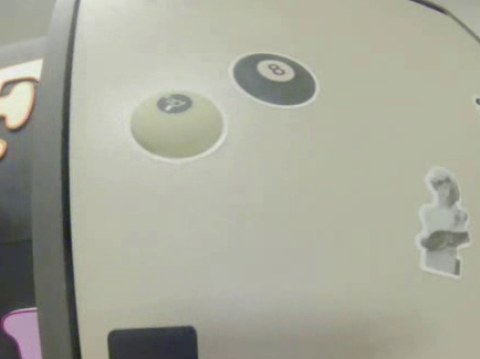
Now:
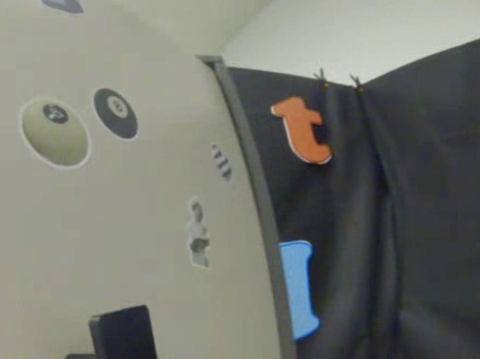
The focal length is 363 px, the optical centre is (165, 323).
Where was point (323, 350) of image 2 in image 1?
out of view
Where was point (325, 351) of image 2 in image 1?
out of view
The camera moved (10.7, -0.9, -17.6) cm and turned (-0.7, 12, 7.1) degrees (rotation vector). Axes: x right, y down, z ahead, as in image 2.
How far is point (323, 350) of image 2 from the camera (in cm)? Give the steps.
Match in image 1: out of view, so can't triangulate
Estimated depth ≈ 98.5 cm
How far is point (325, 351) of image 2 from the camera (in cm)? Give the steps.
Match in image 1: out of view, so can't triangulate
Estimated depth ≈ 98.5 cm
